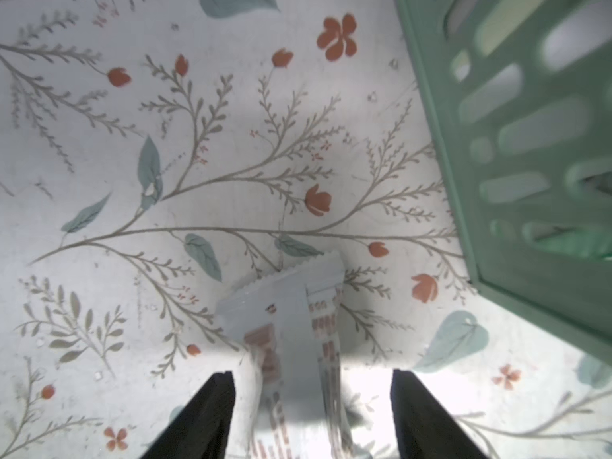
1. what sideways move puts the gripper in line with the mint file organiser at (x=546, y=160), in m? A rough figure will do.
0.05 m to the right.
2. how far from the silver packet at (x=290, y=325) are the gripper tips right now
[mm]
22 mm.
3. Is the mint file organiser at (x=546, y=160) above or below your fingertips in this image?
Above.
